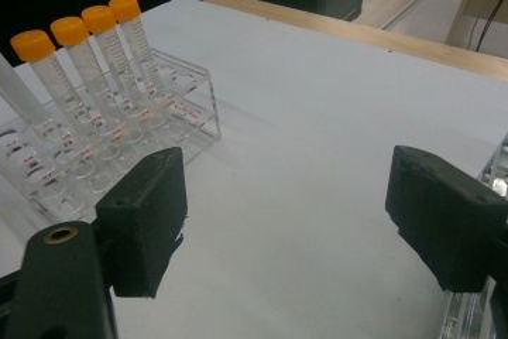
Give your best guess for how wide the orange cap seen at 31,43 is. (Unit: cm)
Roughly 2.1 centimetres
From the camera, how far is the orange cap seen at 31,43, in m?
Roughly 0.189 metres
